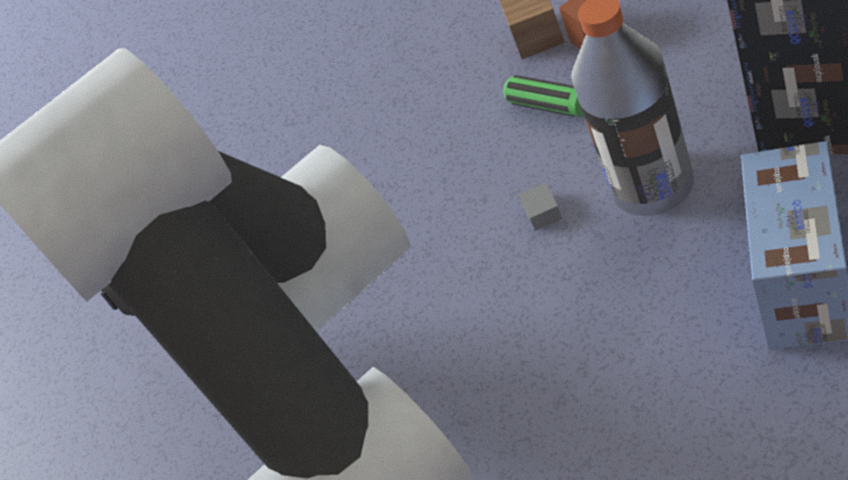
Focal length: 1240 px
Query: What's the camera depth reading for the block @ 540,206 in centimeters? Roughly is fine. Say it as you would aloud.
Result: One hundred two centimetres.
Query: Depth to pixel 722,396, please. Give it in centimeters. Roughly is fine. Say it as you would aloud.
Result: Eighty-seven centimetres.
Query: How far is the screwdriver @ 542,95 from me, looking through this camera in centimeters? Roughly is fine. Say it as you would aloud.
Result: One hundred nine centimetres.
